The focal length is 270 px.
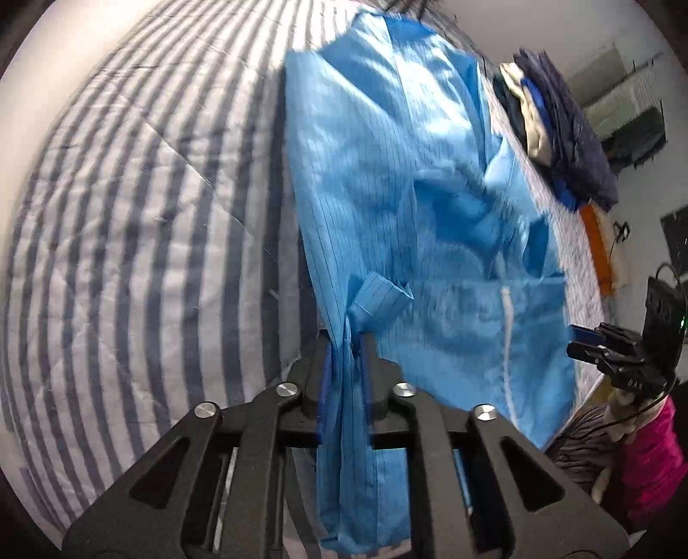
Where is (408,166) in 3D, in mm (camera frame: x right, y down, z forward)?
(44, -75, 164)

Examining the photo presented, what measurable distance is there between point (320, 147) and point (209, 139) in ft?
0.317

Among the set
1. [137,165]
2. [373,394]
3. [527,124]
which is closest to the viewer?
[373,394]

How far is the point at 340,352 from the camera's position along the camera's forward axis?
0.114 metres

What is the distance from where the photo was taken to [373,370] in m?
0.089

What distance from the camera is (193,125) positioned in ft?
0.523

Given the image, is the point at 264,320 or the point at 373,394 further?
the point at 264,320

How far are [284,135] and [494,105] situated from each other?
511 millimetres

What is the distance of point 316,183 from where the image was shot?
0.126 m

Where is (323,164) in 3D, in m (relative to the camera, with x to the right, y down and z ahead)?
(-0.011, -0.062, 0.135)

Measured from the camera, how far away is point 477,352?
161 millimetres

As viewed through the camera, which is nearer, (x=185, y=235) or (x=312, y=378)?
(x=312, y=378)

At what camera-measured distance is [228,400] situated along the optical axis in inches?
5.35

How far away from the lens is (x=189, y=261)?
0.144 metres

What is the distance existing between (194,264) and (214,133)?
0.105m

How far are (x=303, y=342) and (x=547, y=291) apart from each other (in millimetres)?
211

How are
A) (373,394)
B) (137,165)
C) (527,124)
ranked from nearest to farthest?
(373,394) → (137,165) → (527,124)

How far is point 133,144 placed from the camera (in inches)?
5.37

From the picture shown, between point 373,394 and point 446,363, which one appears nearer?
point 373,394

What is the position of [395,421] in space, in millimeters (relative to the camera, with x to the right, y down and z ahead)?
(15, 42, 69)

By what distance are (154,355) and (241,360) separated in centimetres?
5.6

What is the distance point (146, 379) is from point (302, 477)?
11.6cm

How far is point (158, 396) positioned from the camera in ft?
0.389
